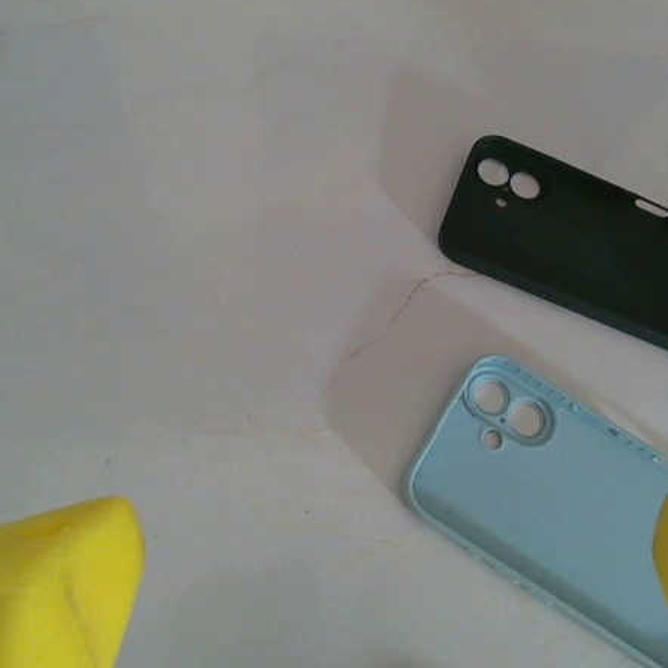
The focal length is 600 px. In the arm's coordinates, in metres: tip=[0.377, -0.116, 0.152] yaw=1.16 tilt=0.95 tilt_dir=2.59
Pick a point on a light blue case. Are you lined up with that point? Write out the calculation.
Light blue case: at (553, 502)
Spot straight below the gripper: (324, 575)
Error right in the image: about 0.089 m
Error up in the image: about 0.027 m
Image right, in the arm's axes = (cos(yaw), sin(yaw)) = (cos(1.16), sin(1.16)) = (0.399, 0.917)
Image up, in the arm's axes = (-sin(yaw), cos(yaw)) = (-0.917, 0.399)
Move = error right * image right + error up * image up = 0.089 * (0.399, 0.917) + 0.027 * (-0.917, 0.399) = (0.011, 0.092) m
Target = tip + move = (0.377, -0.116) + (0.011, 0.092) = (0.388, -0.024) m
Distance to move = sqrt(0.011^2 + 0.092^2) = 0.093 m
Lined up (within 0.02 m)? 0.093 >= 0.02, so no
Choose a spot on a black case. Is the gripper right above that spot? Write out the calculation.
Black case: at (591, 245)
Spot straight below the gripper: (324, 575)
Error right in the image: about 0.122 m
Error up in the image: about 0.147 m
Image right, in the arm's axes = (cos(yaw), sin(yaw)) = (cos(1.16), sin(1.16)) = (0.399, 0.917)
Image up, in the arm's axes = (-sin(yaw), cos(yaw)) = (-0.917, 0.399)
Move = error right * image right + error up * image up = 0.122 * (0.399, 0.917) + 0.147 * (-0.917, 0.399) = (-0.086, 0.171) m
Target = tip + move = (0.377, -0.116) + (-0.086, 0.171) = (0.291, 0.055) m
Distance to move = sqrt((-0.086)^2 + 0.171^2) = 0.191 m
Lined up (within 0.02 m)? 0.191 >= 0.02, so no
